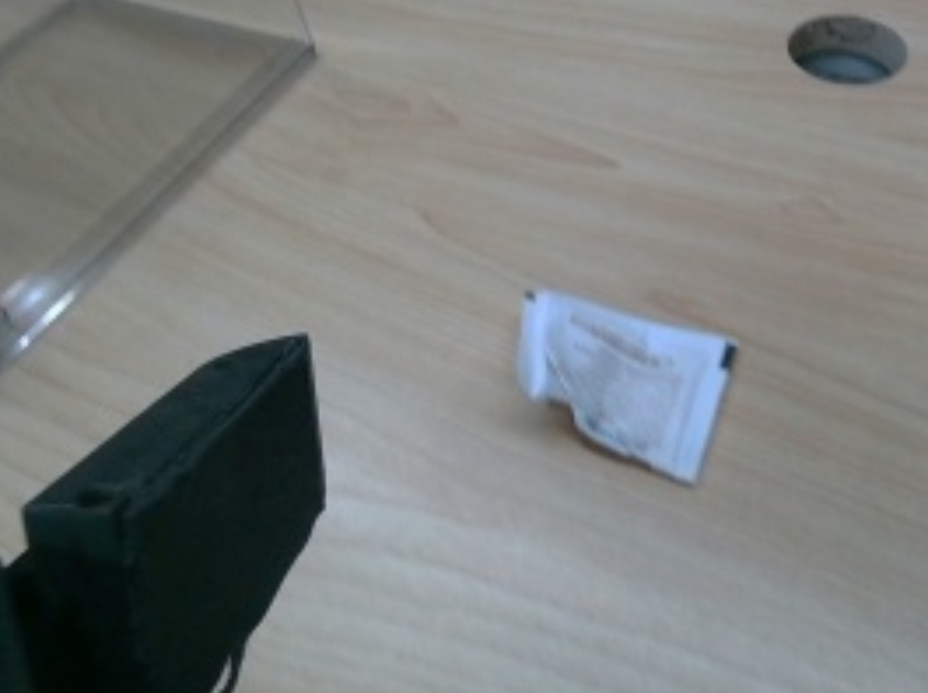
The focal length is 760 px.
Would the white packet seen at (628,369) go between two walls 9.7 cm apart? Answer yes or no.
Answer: yes
